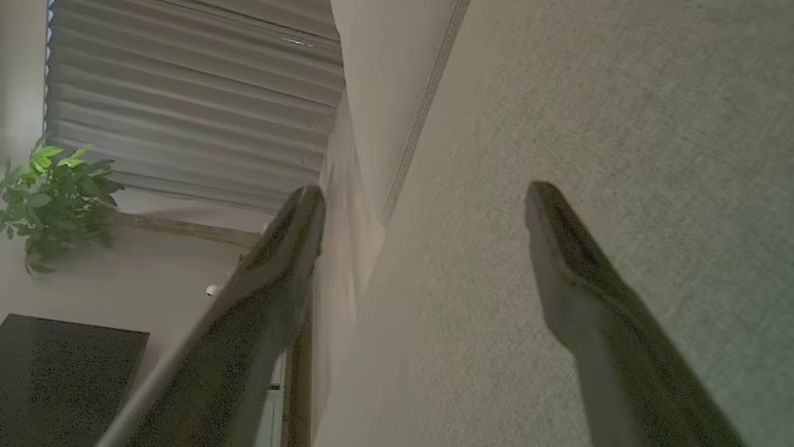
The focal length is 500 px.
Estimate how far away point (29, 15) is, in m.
3.195
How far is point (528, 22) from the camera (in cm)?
25.5
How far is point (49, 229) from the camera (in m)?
2.979
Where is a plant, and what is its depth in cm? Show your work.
Pixel: (55, 202)
Edge pixels: (32, 149), (76, 247)
Apparent span = √((76 − 32)² + (247 − 149)²) = 107 px
Actual span ≈ 66.3 cm
Distance = focal length × actual span ÷ apparent span = 500 × 66.3 ÷ 107 = 309.8 cm
